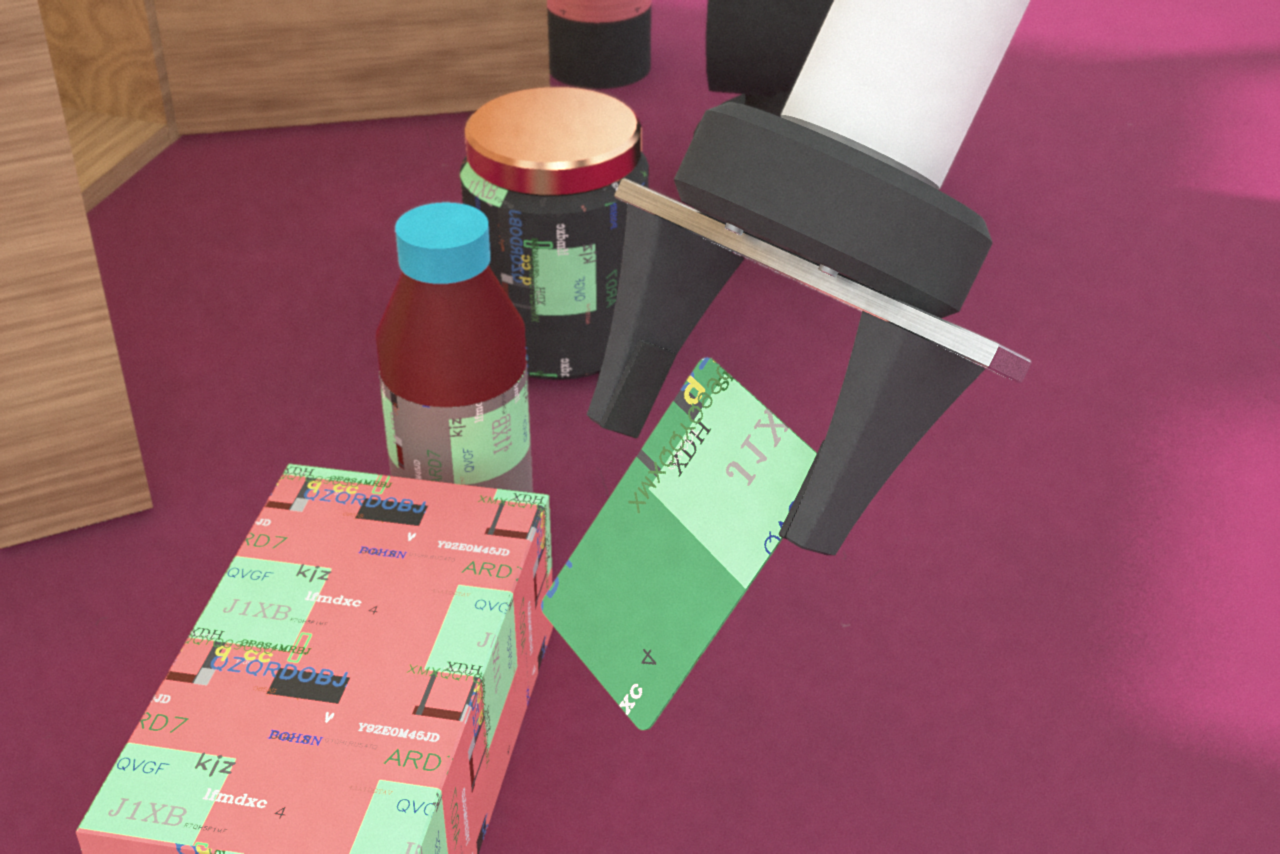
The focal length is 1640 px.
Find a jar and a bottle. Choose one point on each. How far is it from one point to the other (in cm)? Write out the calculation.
Jar: at (555, 215), depth ≈ 64.5 cm
Bottle: at (453, 358), depth ≈ 53.8 cm
Gap in the image plane ≈ 6.7 cm
Depth gap = 64.5 - 53.8 = 10.7 cm
Straight-line distance = sqrt(gap in the image plane^2 + depth gap^2) = sqrt(6.7^2 + 10.7^2) = 12.6 cm
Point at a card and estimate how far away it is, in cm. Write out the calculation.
Pixel: (678, 541)
Opposite edges: (593, 673), (767, 409)
Size in the image = sqrt((767 - 593)^2 + (673 - 409)^2) = 316 px
True size ≈ 8.6 cm
Depth = focal length * true size / size in the image = 1640 * 8.6 / 316 = 44.6 cm
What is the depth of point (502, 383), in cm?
55.1
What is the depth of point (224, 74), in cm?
86.2
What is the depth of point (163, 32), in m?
0.842
